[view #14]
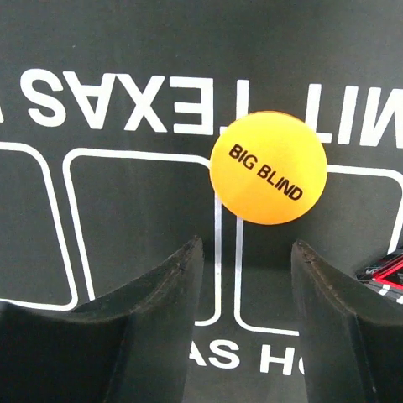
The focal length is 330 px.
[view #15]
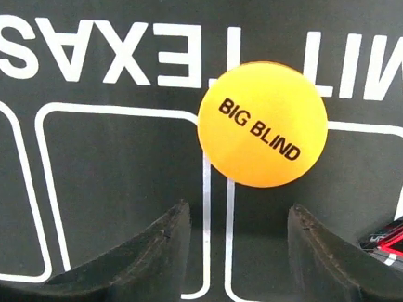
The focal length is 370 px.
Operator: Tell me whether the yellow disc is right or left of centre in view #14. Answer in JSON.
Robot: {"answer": "right"}
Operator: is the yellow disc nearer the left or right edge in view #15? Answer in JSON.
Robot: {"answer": "right"}
